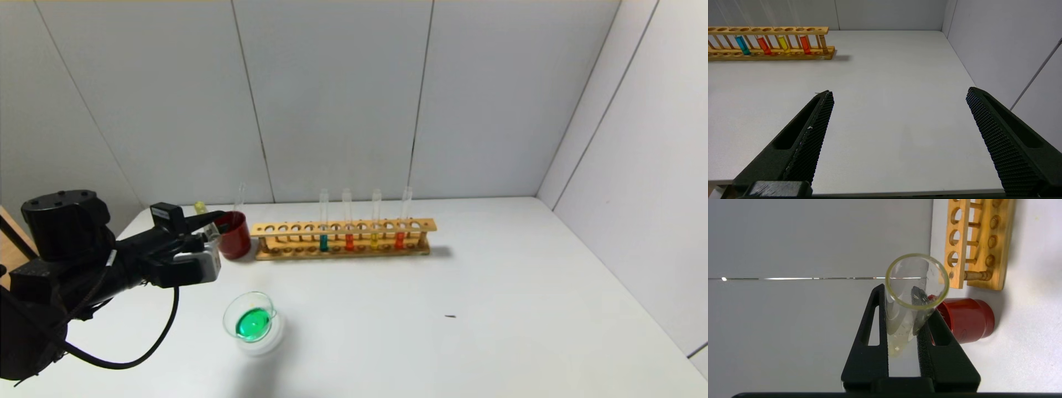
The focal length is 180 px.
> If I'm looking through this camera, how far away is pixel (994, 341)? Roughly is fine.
Close to 0.30 metres.
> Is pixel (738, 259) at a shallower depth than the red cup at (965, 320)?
Nope.
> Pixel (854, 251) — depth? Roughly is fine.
Somewhere near 0.42 metres.
